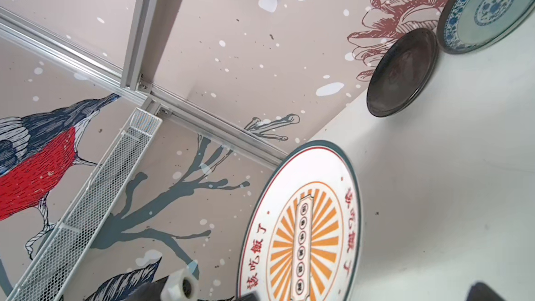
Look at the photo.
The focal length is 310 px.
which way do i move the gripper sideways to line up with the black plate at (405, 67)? right
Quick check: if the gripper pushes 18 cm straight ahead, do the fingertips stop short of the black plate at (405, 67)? Yes.
